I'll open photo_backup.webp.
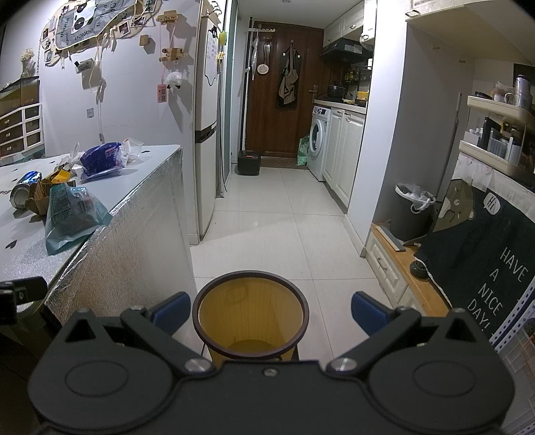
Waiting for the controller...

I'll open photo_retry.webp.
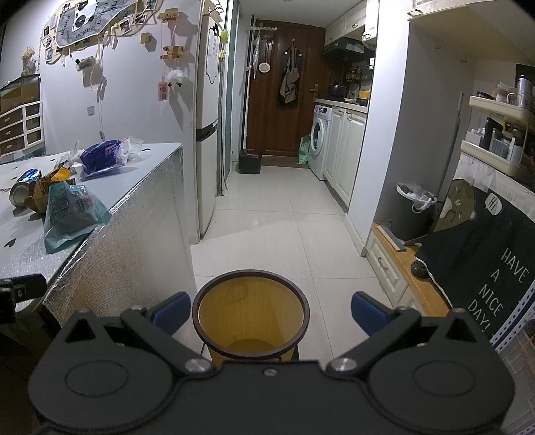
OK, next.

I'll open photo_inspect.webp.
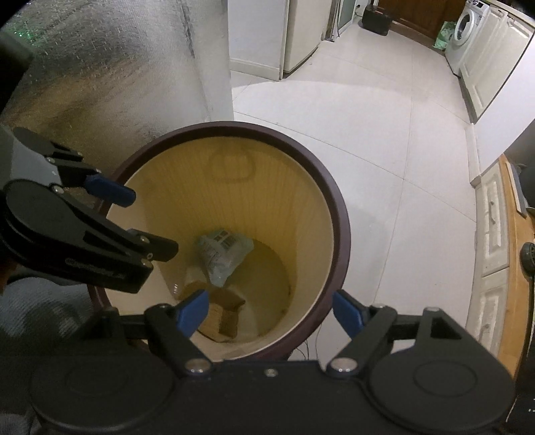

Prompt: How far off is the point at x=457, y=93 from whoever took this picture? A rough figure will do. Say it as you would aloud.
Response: One hundred twenty-five centimetres.

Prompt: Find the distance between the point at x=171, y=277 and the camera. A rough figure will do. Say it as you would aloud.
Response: Thirty-seven centimetres.

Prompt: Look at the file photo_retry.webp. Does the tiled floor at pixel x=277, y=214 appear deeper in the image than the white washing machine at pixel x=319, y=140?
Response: No.

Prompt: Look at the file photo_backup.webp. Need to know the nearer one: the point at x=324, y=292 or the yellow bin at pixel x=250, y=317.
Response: The yellow bin at pixel x=250, y=317.

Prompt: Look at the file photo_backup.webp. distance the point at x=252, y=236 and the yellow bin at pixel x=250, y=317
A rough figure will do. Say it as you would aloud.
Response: One hundred five centimetres.

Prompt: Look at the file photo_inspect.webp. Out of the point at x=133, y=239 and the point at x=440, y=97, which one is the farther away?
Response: The point at x=440, y=97.

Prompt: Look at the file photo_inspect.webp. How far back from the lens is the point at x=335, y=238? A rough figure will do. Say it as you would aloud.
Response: Twenty-two centimetres.

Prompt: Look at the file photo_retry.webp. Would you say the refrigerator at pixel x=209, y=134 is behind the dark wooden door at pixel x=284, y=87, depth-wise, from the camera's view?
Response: No.

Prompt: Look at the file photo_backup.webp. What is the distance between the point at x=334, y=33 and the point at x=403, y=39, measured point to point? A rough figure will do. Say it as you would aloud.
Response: One hundred seventy-seven centimetres.

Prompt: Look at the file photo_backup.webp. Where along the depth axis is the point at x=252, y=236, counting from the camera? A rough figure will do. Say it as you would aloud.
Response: One hundred seventy centimetres.

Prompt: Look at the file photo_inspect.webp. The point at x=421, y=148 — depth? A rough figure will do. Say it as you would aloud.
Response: Ninety-six centimetres.

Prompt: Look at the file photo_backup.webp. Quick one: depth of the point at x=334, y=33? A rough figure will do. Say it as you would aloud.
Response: Two hundred thirteen centimetres.

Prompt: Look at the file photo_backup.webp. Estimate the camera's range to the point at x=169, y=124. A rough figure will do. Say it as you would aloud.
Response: One hundred sixteen centimetres.

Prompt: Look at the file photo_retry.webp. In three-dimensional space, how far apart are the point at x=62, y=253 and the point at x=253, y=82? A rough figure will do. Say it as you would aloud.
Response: Three hundred twenty-three centimetres.

